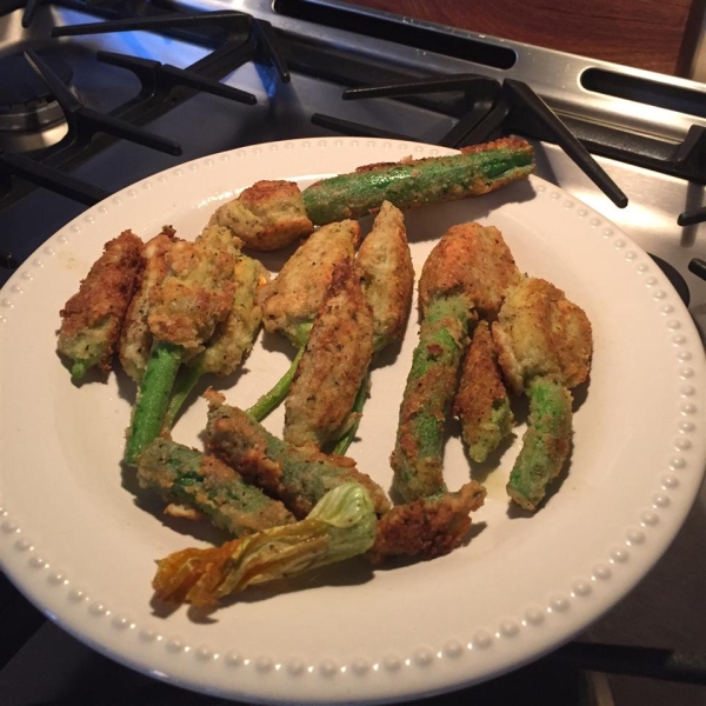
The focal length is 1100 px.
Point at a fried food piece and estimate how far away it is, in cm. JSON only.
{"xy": [445, 344], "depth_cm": 42.2}
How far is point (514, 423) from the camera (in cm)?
41.8
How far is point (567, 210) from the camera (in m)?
0.471
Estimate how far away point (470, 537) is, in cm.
38.4
